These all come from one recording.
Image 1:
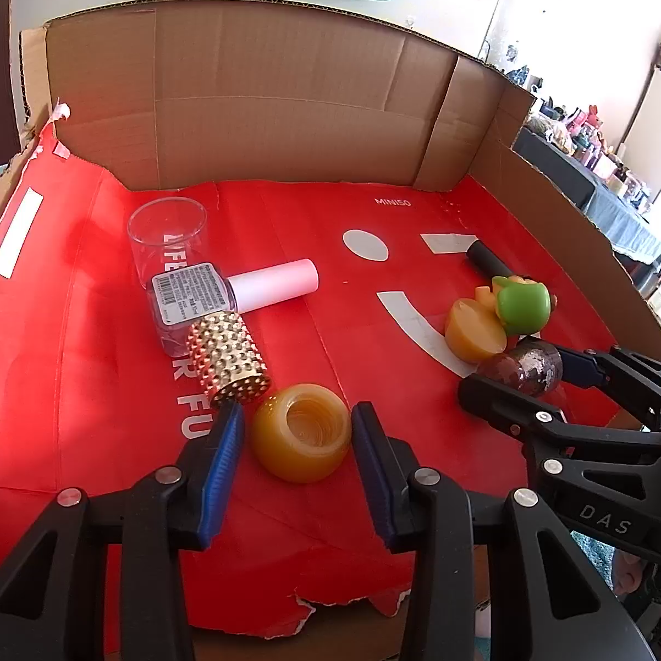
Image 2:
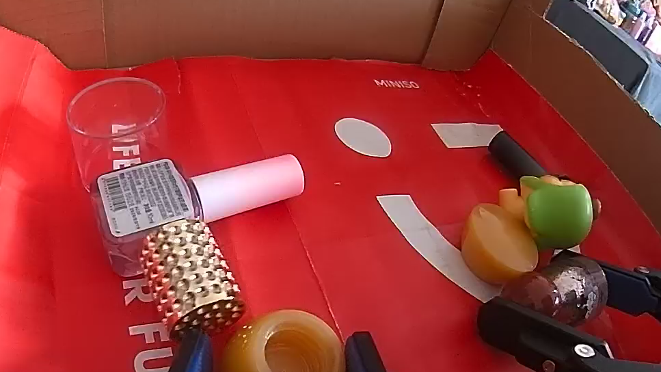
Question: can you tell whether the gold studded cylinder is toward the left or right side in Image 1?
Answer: Left.

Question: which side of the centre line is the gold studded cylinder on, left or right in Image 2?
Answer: Left.

